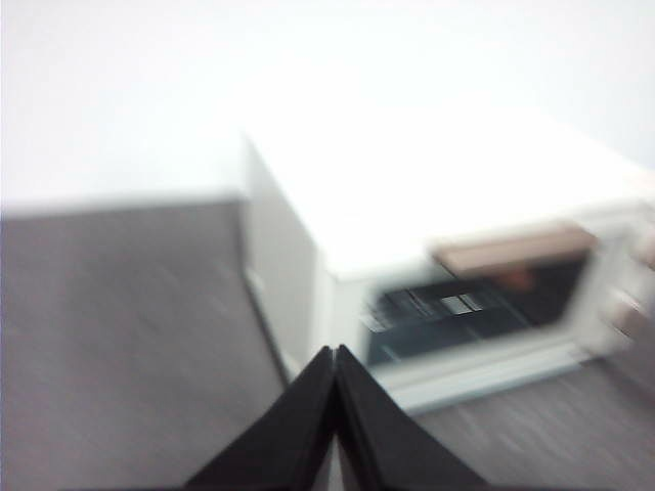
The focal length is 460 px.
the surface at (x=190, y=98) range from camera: 26.2 inches
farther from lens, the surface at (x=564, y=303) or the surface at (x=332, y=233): the surface at (x=564, y=303)
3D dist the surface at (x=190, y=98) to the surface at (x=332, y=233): 18.4 inches
